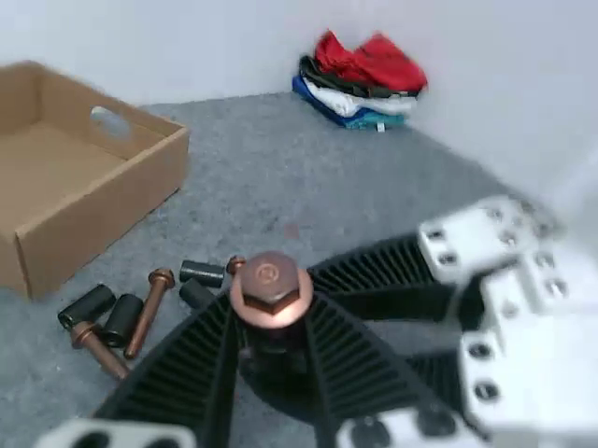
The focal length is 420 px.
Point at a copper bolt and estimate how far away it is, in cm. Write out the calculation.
Pixel: (161, 279)
Edges: (124, 351), (167, 269)
Span in the image = √((167 - 124)² + (351 - 269)²) = 93 px
Actual span ≈ 7.0 cm
Distance = focal length × actual span / span in the image = 420 × 7.0 / 93 = 31.6 cm
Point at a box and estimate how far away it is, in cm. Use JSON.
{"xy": [90, 162], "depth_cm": 43.2}
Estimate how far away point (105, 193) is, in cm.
31.8
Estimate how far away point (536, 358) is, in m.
0.106
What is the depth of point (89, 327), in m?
0.278
